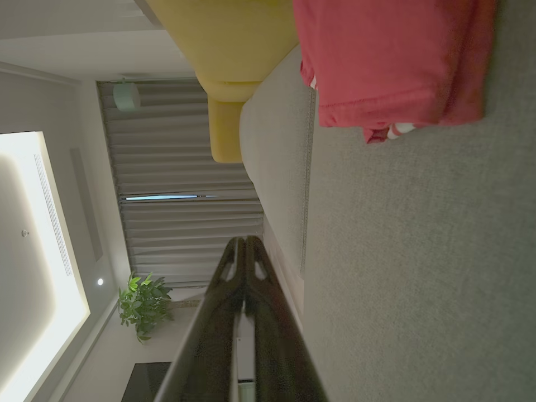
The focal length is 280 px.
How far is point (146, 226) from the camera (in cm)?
395.2
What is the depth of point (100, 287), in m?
3.818
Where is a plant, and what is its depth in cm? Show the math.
Position in the image: (143, 299)
Opposite edges: (143, 280), (146, 339)
Size in the image = √((146 - 143)² + (339 - 280)²) = 59 px
True size ≈ 72.7 cm
Distance from the camera = focal length · true size / size in the image = 280 · 72.7 / 59 = 345.0 cm
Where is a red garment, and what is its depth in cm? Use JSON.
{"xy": [396, 52], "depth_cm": 13.2}
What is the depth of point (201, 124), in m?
3.484
